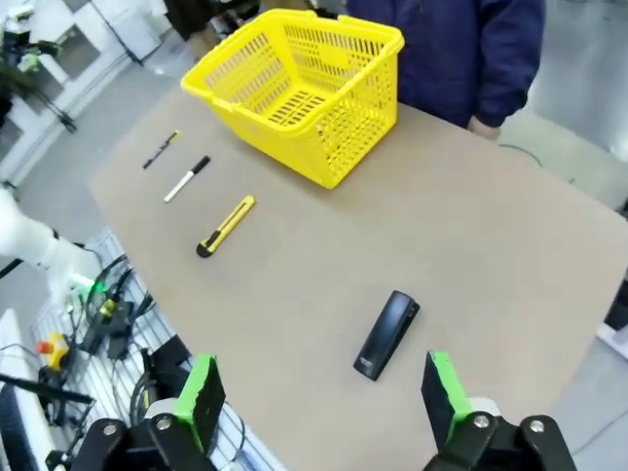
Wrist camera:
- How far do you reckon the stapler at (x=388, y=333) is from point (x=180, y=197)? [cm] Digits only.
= 53.4
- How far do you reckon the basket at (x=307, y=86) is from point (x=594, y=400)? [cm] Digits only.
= 138.9
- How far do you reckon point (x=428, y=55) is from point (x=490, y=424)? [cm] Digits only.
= 67.5
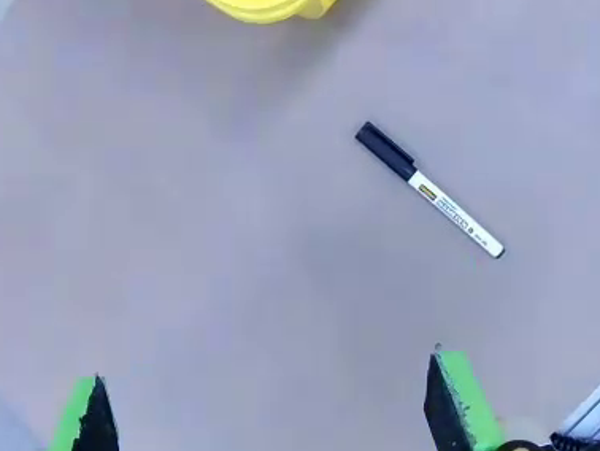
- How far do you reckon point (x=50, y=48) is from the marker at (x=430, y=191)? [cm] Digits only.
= 33.7
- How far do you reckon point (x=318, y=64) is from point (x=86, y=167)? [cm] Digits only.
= 20.9
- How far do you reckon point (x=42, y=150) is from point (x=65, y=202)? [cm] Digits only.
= 5.2
